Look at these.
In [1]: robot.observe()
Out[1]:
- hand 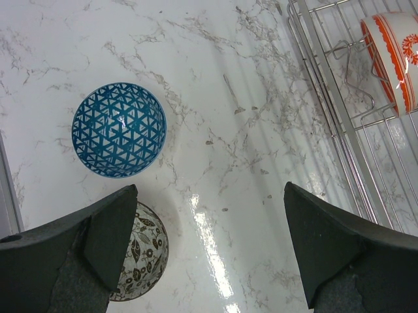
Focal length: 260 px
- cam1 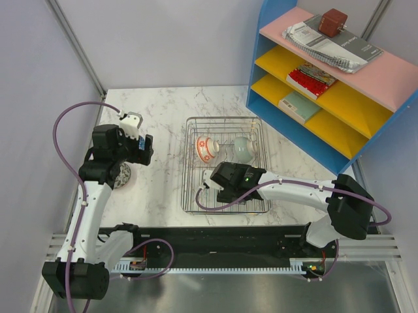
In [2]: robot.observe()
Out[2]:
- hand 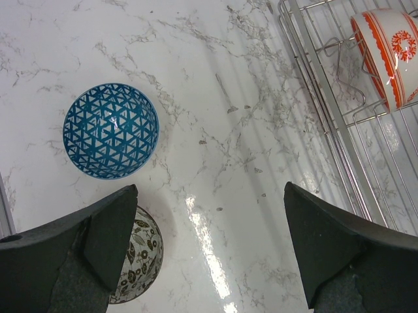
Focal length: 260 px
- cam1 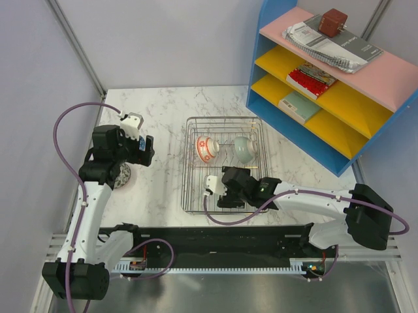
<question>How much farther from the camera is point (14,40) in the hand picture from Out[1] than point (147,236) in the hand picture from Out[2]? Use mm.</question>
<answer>58 millimetres</answer>
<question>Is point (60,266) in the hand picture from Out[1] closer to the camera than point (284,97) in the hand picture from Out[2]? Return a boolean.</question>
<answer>true</answer>
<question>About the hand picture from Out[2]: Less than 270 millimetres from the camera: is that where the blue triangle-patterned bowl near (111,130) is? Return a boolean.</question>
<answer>false</answer>
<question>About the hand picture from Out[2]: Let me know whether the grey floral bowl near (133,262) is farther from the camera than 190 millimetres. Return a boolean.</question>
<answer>true</answer>
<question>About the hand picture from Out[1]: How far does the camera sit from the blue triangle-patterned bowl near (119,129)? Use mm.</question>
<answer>354 millimetres</answer>
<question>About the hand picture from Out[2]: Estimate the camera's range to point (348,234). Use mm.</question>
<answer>78 millimetres</answer>
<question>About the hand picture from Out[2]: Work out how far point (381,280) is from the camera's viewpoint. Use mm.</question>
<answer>63 millimetres</answer>
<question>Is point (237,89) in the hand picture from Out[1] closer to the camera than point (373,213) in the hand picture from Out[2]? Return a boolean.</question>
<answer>false</answer>
